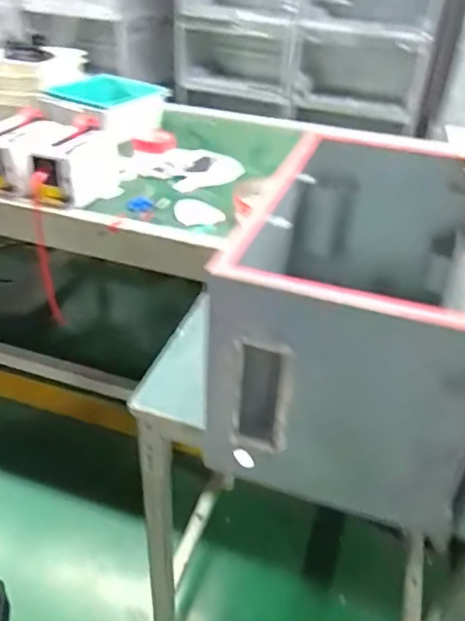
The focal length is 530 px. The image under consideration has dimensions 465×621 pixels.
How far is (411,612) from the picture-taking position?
1138mm

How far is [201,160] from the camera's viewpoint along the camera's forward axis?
1.608 meters

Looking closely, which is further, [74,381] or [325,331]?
[74,381]

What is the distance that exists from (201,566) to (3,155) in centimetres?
115.9

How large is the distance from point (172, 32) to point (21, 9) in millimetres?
673

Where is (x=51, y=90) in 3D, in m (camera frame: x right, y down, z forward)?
(-0.571, -0.695, 1.663)

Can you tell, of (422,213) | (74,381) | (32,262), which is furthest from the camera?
(32,262)

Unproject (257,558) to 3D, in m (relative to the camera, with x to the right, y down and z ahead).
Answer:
(0.065, 0.636, 1.373)

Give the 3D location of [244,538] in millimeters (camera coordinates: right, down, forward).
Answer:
(32, 599, 1407)

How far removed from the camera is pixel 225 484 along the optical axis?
4.653 ft

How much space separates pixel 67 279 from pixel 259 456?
1950 millimetres

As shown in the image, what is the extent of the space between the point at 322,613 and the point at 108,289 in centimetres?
167.9

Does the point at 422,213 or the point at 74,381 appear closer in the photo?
the point at 422,213

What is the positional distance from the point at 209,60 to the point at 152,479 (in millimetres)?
1955

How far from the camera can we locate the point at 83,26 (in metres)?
2.302

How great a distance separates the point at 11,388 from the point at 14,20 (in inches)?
66.24

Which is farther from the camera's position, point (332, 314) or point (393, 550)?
point (393, 550)

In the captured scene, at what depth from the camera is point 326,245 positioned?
1048 millimetres

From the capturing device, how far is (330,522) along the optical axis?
138.3 cm

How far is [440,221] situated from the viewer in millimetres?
961

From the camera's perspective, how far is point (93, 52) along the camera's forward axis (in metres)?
2.429

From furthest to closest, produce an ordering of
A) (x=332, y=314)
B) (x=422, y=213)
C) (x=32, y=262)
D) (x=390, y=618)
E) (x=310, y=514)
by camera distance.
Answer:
1. (x=32, y=262)
2. (x=310, y=514)
3. (x=390, y=618)
4. (x=422, y=213)
5. (x=332, y=314)

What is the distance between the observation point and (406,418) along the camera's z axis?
581mm
